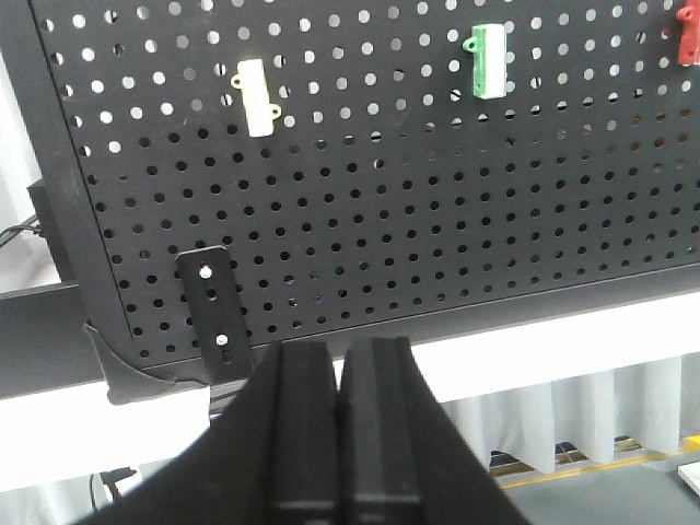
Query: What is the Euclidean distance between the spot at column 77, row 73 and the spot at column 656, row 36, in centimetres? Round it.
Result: Close to 32cm.
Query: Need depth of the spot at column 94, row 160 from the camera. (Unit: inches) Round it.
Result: About 11in from the camera.
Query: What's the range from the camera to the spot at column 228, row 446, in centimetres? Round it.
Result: About 7cm.
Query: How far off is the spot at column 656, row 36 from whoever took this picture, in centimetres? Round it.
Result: About 31cm from the camera.
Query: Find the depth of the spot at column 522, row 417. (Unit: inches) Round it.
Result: It's roughly 41in from the lens.
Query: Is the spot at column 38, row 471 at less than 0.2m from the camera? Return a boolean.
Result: false
